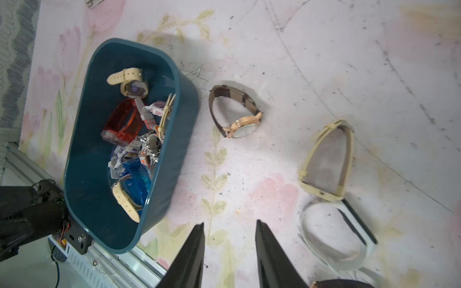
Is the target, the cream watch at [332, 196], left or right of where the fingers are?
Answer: right
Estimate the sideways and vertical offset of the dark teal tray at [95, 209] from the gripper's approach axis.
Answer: 21.0 centimetres to the left / 11.5 centimetres down
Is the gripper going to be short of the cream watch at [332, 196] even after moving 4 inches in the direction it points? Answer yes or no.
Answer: no
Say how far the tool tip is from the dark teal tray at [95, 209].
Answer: 26.7 centimetres
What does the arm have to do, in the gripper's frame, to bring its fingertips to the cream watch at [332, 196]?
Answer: 9.6 centimetres to the right / 2.3 centimetres down / 5.2 centimetres forward
